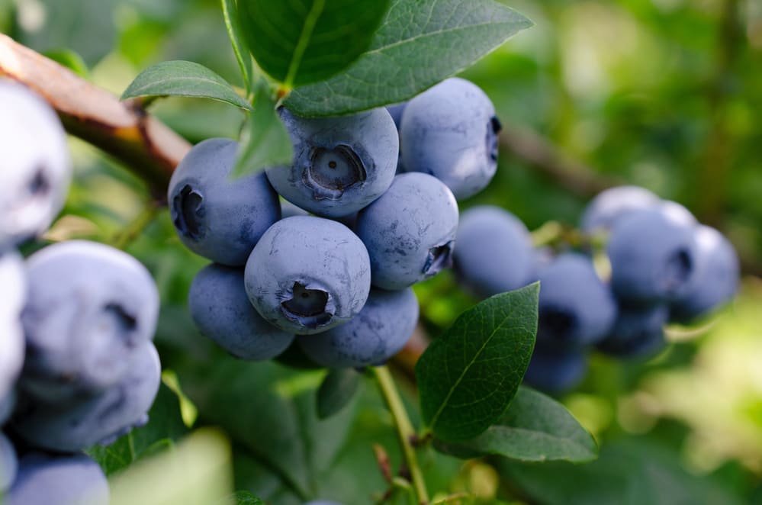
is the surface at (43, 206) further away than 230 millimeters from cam no
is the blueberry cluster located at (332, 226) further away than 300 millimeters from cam no
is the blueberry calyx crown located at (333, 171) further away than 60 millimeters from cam yes
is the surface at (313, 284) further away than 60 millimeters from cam yes
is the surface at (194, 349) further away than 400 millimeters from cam no
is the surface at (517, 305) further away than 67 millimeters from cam yes
